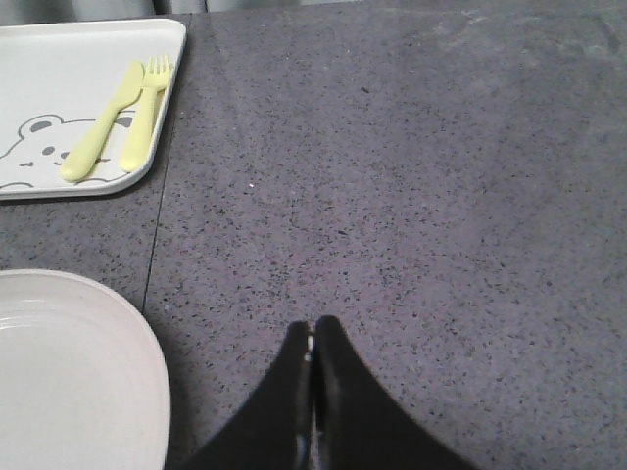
I want to know how far the spot at x=216, y=290 is from the spot at x=358, y=66. Report lengths in meters. Return JSON.

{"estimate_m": 0.287}

Give me the depth of the spot at x=600, y=131. Report lengths in meters. Return JSON.

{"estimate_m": 0.393}

What's the distance from my viewpoint to the spot at x=451, y=159? Report lengths in meters. Return JSON.

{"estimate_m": 0.374}

